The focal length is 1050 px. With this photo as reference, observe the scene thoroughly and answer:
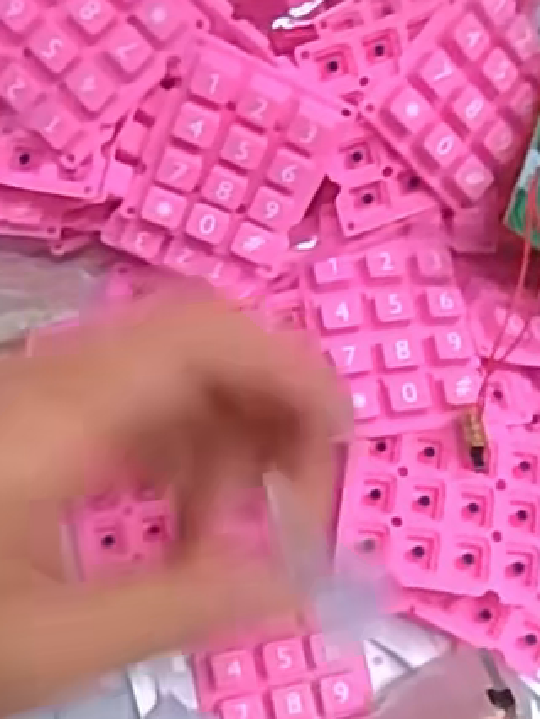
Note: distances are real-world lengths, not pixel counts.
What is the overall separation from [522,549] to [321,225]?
117 millimetres

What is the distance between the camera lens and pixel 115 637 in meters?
0.215

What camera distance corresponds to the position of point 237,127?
0.293 meters

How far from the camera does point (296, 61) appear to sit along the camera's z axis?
1.001ft

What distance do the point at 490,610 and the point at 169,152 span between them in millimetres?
161

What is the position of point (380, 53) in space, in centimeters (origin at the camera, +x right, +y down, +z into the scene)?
(3.3, -9.1, 31.0)

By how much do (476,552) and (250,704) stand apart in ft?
0.260

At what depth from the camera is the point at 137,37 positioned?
298 millimetres

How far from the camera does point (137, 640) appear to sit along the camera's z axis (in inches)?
8.54

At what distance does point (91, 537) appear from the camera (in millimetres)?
210

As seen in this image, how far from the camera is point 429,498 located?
0.302m

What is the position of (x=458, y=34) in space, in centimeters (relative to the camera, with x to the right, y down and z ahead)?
(5.5, -9.5, 30.6)

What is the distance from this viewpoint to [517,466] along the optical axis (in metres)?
0.309

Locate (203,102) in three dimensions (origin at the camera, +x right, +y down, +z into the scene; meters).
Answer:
(-0.018, -0.072, 0.291)

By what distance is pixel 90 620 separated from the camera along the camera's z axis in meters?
0.212

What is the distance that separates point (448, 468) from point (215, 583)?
0.111 meters
